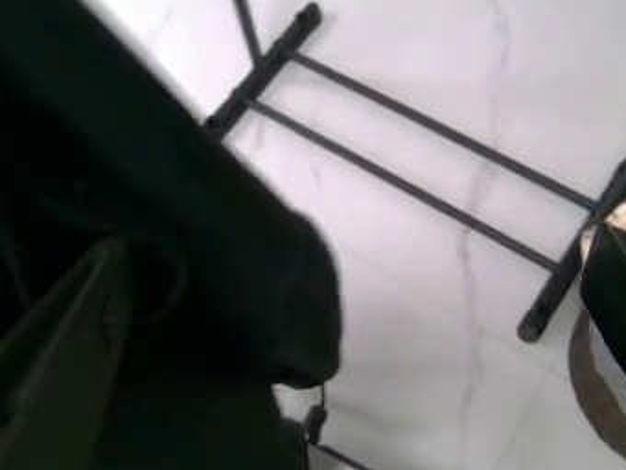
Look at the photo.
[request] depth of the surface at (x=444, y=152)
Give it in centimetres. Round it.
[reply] about 117 cm
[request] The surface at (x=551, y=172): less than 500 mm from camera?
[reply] no
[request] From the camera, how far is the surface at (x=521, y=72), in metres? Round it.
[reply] about 1.22 m
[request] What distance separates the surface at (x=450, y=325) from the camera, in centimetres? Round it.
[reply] about 104 cm
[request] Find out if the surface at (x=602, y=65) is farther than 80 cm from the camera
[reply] yes
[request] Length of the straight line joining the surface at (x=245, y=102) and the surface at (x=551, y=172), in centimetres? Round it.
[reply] about 62 cm
